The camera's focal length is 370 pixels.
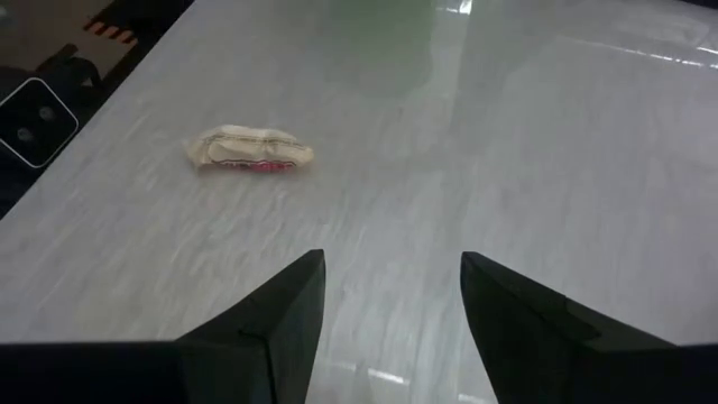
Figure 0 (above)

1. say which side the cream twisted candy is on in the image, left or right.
left
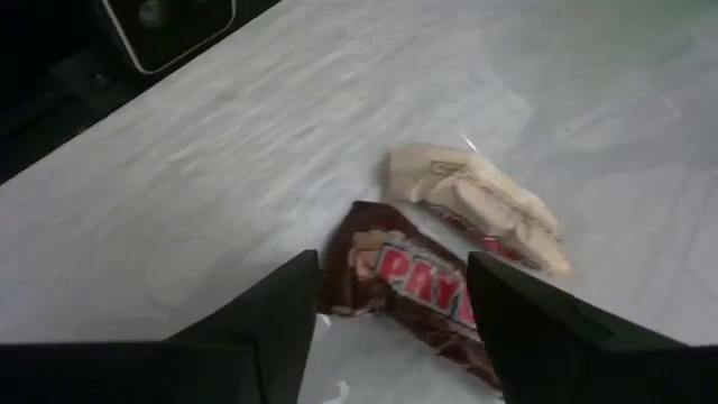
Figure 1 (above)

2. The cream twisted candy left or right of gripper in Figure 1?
right
